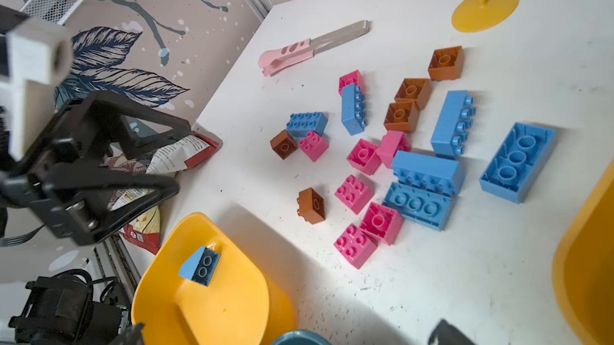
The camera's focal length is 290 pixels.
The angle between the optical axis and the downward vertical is 47°.
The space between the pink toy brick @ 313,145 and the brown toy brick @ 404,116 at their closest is 0.091 metres.
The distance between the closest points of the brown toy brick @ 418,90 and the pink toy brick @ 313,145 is 0.106 metres.
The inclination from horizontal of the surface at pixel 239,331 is 1°.
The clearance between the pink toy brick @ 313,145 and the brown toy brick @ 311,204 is 0.064 metres.
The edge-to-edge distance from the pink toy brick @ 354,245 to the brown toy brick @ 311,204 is 0.044 metres.
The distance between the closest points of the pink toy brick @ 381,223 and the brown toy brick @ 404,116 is 0.093 metres.
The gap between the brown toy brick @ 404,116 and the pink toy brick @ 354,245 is 0.121 metres.
